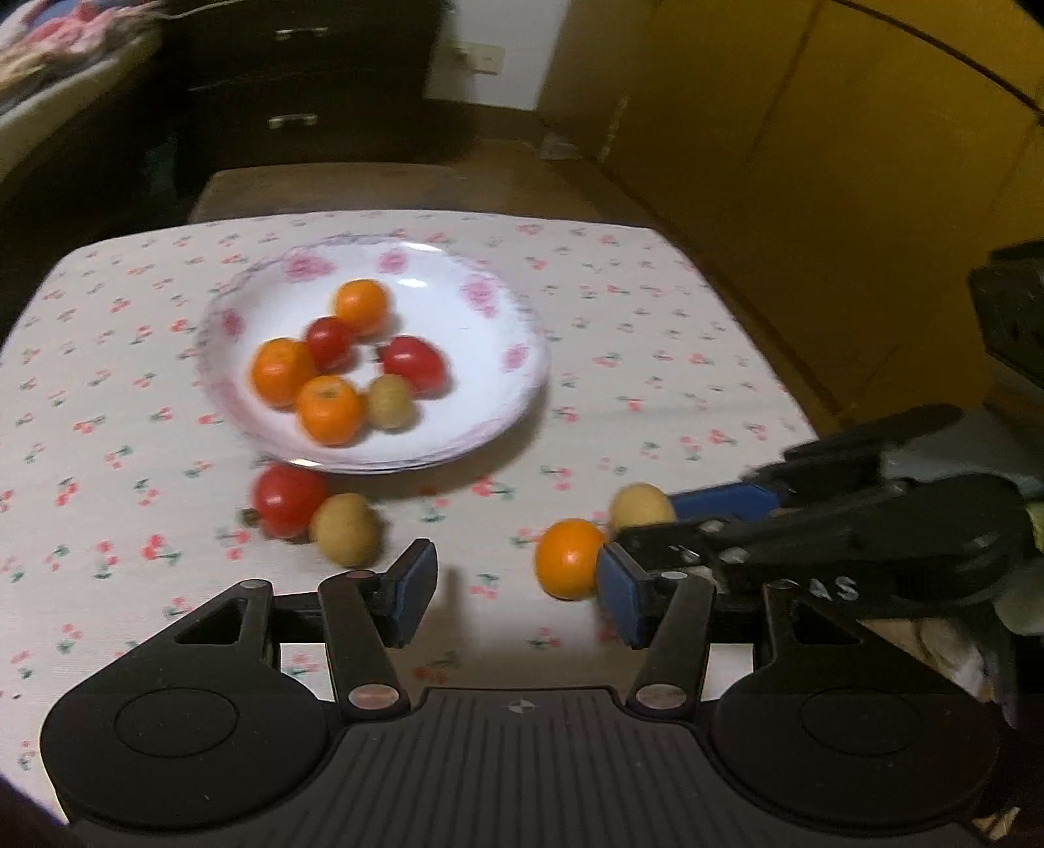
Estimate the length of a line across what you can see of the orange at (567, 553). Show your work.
True size ≈ 3.5 cm
Edge pixels: (559, 598), (575, 518)
Size in the image = √((575 - 559)² + (598 - 518)²) = 82 px
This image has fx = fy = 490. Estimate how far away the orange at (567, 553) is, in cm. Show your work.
Depth = focal length · true size / size in the image = 490 · 3.5 / 82 = 20.9 cm
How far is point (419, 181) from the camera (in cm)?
46.1
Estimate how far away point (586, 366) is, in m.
0.313
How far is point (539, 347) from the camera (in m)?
0.257
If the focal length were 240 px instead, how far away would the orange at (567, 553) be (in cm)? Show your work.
Depth = focal length · true size / size in the image = 240 · 3.5 / 82 = 10.2 cm
